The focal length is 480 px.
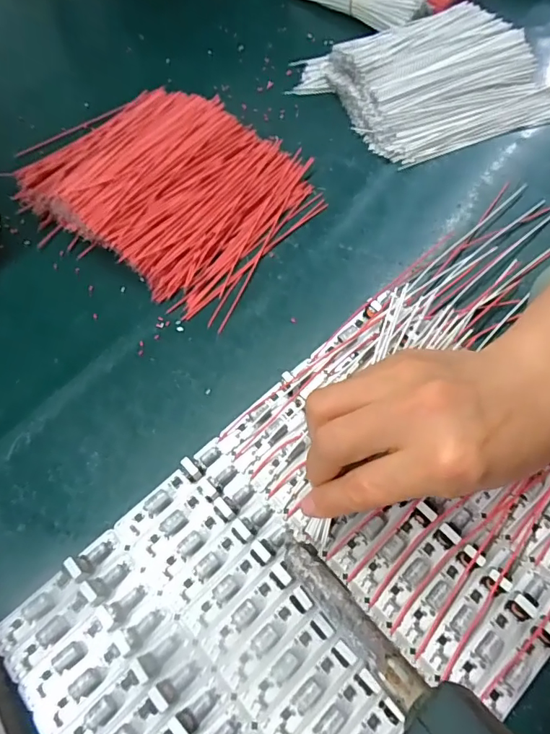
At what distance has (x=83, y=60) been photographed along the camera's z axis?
0.54 metres

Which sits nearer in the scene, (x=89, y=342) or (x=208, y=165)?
(x=89, y=342)

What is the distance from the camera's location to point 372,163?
0.38 m

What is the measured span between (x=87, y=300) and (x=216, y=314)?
92 millimetres

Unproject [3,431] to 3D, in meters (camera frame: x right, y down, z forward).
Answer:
(-0.164, 0.039, 0.294)

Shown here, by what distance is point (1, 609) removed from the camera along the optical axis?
25.1 centimetres

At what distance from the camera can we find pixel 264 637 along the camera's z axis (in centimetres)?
22.8

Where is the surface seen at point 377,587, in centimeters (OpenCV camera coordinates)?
(5.2, 11.1, 24.0)

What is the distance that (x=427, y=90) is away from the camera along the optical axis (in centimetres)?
37.8

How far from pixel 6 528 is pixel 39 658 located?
7.0 cm

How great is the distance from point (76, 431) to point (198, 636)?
135 millimetres

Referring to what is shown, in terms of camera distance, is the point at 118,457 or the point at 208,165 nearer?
the point at 118,457

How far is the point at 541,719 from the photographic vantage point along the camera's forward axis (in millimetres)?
212

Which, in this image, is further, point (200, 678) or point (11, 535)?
point (11, 535)

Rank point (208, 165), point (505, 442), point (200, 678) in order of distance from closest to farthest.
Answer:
point (505, 442) → point (200, 678) → point (208, 165)

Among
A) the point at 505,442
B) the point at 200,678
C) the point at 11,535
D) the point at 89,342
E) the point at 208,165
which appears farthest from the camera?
the point at 208,165

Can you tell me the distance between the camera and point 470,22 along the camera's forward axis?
40.3 cm

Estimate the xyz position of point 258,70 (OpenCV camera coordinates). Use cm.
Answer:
(-1.5, -27.5, 43.8)

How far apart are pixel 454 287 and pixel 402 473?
0.557 feet

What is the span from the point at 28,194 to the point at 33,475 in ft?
0.74

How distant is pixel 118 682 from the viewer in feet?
0.75

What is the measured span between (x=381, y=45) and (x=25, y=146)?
315 mm

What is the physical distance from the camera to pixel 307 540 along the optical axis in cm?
24.9
